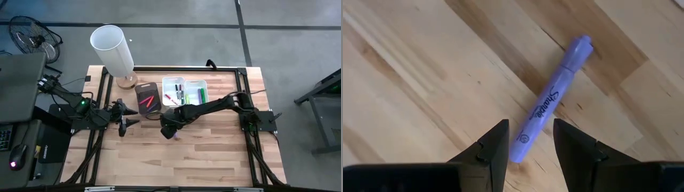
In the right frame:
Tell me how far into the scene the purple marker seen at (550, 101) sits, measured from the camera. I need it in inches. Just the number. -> 5.6
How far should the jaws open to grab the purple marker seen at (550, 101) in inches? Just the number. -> 0.6
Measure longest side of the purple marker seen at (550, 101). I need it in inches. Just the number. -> 4.8
